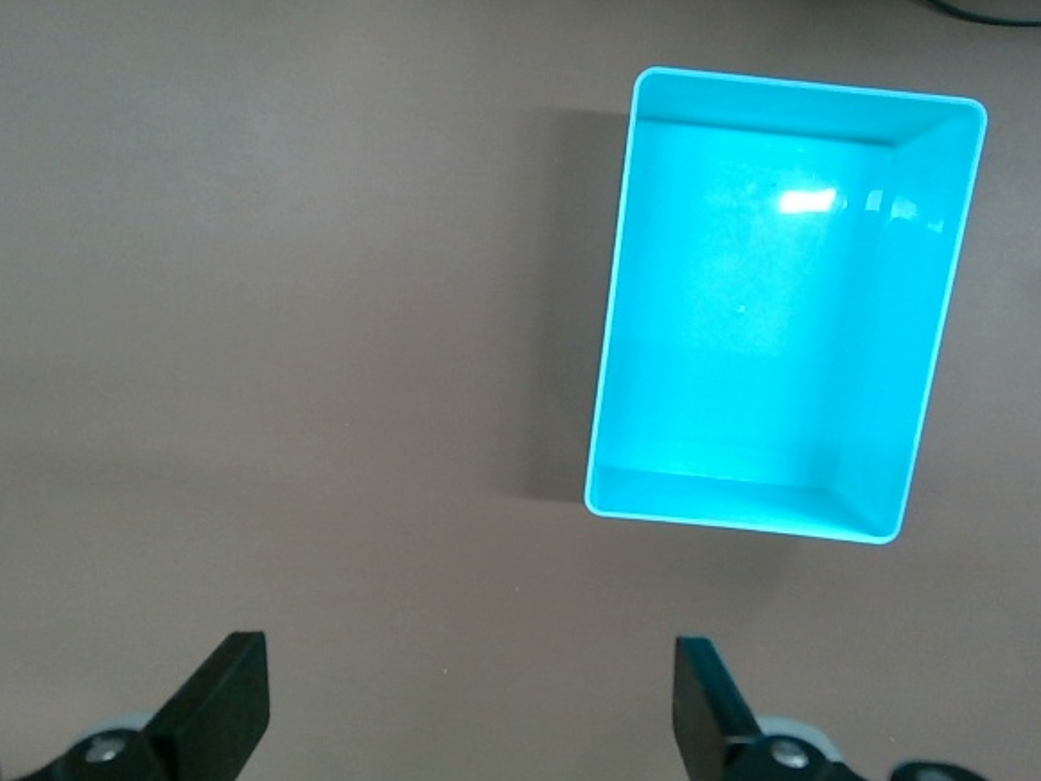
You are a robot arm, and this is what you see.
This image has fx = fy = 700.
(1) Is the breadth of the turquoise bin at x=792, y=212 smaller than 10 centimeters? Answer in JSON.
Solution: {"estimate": false}
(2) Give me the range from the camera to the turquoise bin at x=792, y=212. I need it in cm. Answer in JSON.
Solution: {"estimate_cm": 57.9}
